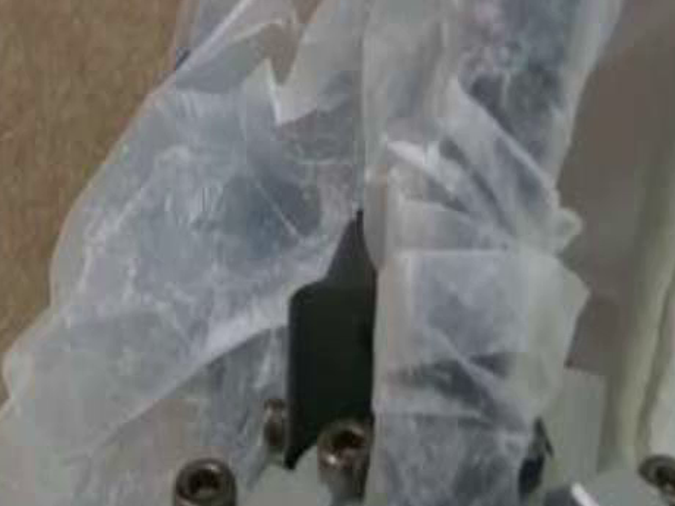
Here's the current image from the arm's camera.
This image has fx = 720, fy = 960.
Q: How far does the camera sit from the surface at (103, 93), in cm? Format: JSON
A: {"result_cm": 42.6}
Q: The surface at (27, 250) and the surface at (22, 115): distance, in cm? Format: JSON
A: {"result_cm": 6.3}
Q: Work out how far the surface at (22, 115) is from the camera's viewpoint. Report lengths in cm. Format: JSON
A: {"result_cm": 41.4}
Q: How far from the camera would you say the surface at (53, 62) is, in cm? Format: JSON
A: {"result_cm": 42.5}
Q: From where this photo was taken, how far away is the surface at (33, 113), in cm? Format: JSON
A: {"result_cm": 41.5}
